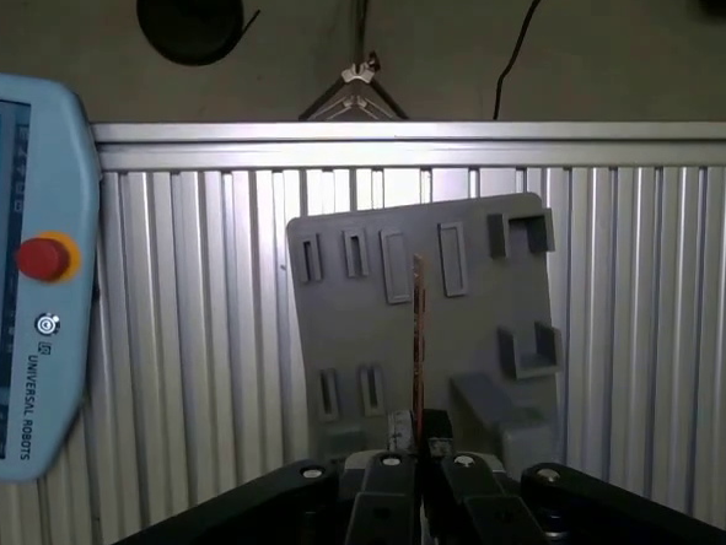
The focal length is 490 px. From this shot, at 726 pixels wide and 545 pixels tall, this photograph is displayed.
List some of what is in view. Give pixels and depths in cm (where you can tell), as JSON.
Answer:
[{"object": "memory stick", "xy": [418, 333]}, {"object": "ribbed counter", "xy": [192, 346], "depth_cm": 38.9}, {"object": "gray slotted tray", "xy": [473, 301], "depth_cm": 39.0}]

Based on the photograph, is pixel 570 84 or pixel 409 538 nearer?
pixel 409 538

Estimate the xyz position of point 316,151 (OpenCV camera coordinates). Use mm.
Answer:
(-36, -95, 383)

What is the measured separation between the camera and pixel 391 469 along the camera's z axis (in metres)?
0.113

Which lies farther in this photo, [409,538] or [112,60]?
[112,60]

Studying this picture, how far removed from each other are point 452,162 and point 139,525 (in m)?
0.392

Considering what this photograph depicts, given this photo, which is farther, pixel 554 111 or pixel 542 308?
pixel 554 111

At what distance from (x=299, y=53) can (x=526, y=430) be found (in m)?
1.093

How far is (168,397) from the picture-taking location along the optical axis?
39.1 cm

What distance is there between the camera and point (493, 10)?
115.9 centimetres

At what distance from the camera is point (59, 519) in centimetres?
39.6

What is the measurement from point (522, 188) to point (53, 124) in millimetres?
352

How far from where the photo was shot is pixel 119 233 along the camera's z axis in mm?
378

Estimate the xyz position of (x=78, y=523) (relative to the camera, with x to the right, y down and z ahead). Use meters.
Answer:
(-0.233, 0.205, 0.397)

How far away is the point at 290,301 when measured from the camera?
0.391m

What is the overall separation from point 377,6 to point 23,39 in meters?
0.818

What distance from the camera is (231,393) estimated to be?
395 millimetres

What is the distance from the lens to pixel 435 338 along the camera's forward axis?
1.284 feet
